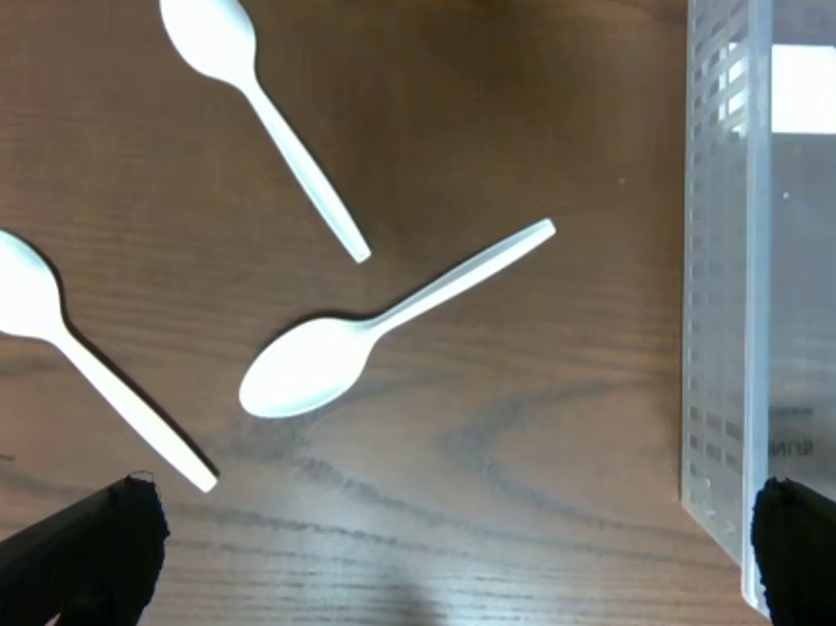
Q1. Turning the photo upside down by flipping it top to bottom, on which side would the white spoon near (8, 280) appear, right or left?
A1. left

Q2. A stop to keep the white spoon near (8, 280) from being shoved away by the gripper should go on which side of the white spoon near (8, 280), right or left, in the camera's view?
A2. left

